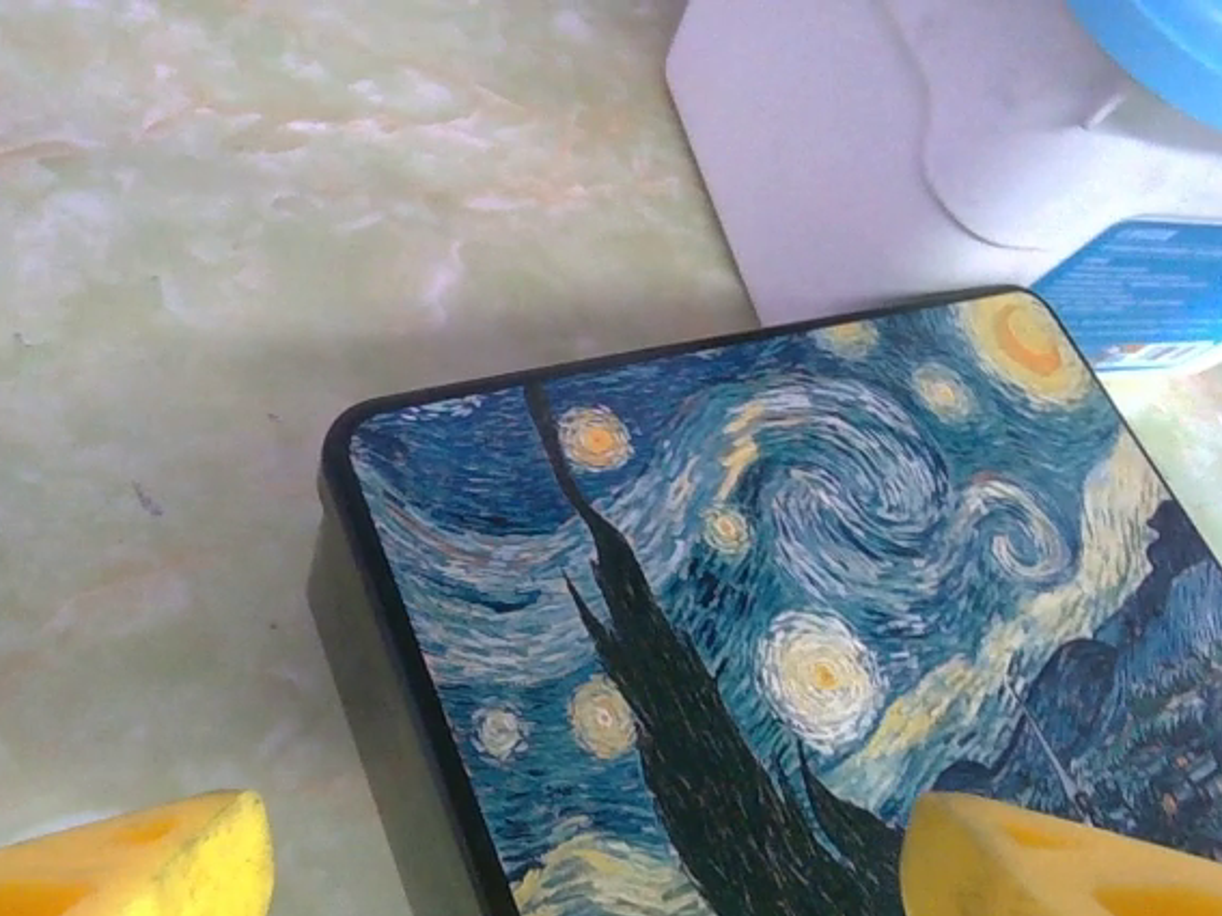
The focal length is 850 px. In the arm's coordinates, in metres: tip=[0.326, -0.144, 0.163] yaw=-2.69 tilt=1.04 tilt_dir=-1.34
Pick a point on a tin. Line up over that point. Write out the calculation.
Tin: pixel (815, 690)
Going straight down, the gripper lands at: (455, 845)
Offset right in the image: about 0.076 m
Offset up in the image: about 0.036 m
Image right, in the arm's axes = (cos(yaw), sin(yaw)) = (cos(-2.69), sin(-2.69)) = (-0.900, -0.436)
Image up, in the arm's axes = (-sin(yaw), cos(yaw)) = (0.436, -0.900)
Move = offset right * image right + offset up * image up = 0.076 * (-0.900, -0.436) + 0.036 * (0.436, -0.900) = (-0.053, -0.066) m
New position = tip + move = (0.326, -0.144) + (-0.053, -0.066) = (0.273, -0.210) m
Distance to move = sqrt((-0.053)^2 + (-0.066)^2) = 0.085 m
Lined up before the move (within 0.02 m)? 0.085 >= 0.02, so no
